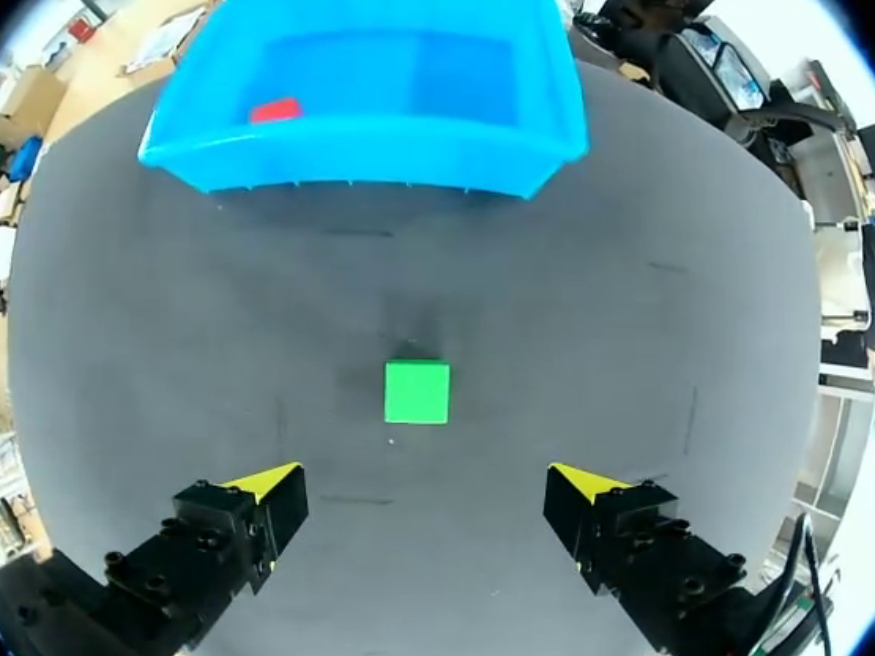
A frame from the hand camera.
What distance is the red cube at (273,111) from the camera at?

13.7 centimetres

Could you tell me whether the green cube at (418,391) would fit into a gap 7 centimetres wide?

Yes

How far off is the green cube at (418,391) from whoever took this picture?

15.6 centimetres

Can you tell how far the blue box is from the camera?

13.1 centimetres

